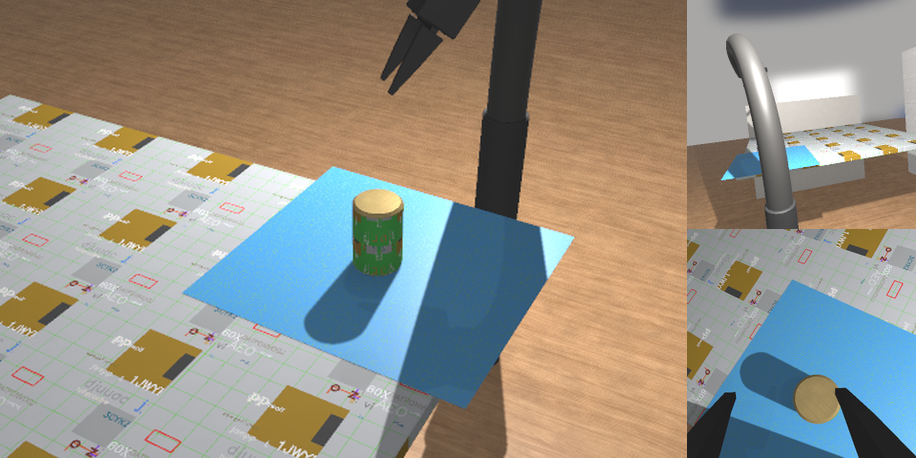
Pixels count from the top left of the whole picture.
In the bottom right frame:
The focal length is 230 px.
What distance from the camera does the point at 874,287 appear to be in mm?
509

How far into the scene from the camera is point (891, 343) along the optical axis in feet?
1.53

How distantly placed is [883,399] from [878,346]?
0.342 feet

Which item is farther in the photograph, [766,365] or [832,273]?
[832,273]

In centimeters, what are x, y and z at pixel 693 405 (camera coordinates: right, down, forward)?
(-24.0, 13.6, 49.0)

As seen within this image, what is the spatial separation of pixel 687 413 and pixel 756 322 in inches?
9.91

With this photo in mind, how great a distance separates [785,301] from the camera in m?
0.53

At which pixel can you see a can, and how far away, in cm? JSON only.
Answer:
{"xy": [816, 399], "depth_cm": 34.8}

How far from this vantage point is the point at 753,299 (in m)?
0.55

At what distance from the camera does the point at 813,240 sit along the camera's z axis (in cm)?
57.1

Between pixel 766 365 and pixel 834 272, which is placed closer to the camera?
pixel 766 365

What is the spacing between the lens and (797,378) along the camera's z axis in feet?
1.55

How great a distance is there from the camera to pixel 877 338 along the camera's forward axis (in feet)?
1.56

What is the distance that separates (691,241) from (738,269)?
0.19 m

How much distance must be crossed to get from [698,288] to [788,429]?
421mm

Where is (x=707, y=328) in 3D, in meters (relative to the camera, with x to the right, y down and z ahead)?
(-0.231, -0.037, 0.543)

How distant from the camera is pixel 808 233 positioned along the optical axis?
0.58 meters
